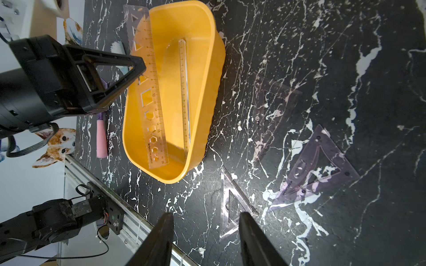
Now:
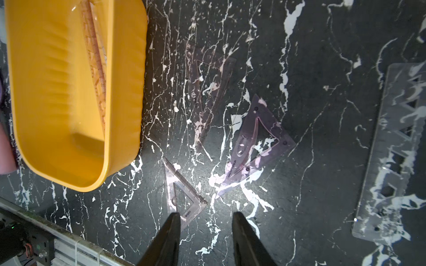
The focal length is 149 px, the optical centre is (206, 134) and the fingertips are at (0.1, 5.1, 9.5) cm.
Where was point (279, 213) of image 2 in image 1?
[334, 240]
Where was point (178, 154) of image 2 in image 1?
[236, 166]
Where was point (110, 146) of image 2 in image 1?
[191, 154]
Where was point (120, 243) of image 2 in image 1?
[175, 231]
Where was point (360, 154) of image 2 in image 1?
out of view
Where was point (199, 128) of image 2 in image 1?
[259, 147]
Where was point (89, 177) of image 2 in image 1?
[167, 173]
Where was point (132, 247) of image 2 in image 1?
[184, 236]
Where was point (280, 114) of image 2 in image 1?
[344, 146]
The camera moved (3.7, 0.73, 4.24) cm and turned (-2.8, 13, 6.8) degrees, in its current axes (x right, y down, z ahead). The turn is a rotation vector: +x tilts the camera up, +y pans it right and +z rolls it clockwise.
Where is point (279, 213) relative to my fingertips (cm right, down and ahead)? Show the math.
Same point in image 1: (334, 240)
Lens distortion: small
With the camera's turn undone = (334, 240) rotated by (2.8, -13, -6.8) degrees = (290, 204)
Parallax in x = 290 - 279 = 11 px
Pixels from centre = 290 - 206 = 84 px
Depth = (focal length * move right - pixels from centre * move ahead) / parallax = (149 * 3.7 - 84 * 4.24) / 11 = (551.3 - 356.16) / 11 = 195.14 / 11 = 17.7 cm
Right of the camera ~ 8.7 cm
Down from the camera ~ 8.7 cm
Offset = (right, down, depth) - fingertips = (8.7, 8.7, 17.7) - (0.1, 5.1, 9.5) = (8.6, 3.6, 8.2) cm
Between the fingers? no
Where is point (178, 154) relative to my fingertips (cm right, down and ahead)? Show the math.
Same point in image 1: (236, 166)
Lens distortion: small
With the camera's turn undone = (236, 166) rotated by (2.8, -13, -6.8) degrees = (205, 156)
Parallax in x = 205 - 178 = 27 px
Pixels from centre = 205 - 206 = -1 px
Depth = (focal length * move right - pixels from centre * move ahead) / parallax = (149 * 3.7 - (-1) * 4.24) / 27 = (551.3 - (-4.24)) / 27 = 555.54 / 27 = 20.6 cm
Right of the camera ~ -4.0 cm
Down from the camera ~ 2.5 cm
Offset = (right, down, depth) - fingertips = (-4.0, 2.5, 20.6) - (0.1, 5.1, 9.5) = (-4.1, -2.6, 11.1) cm
Between the fingers? no
